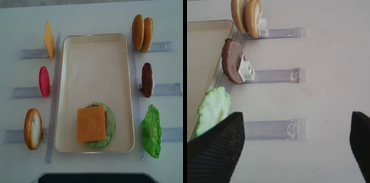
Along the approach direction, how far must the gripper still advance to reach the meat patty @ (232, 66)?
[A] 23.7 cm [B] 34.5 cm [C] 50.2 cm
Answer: A
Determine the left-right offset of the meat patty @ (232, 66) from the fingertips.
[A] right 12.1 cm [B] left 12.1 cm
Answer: B
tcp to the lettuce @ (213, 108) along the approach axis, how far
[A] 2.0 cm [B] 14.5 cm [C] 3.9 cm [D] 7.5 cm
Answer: B
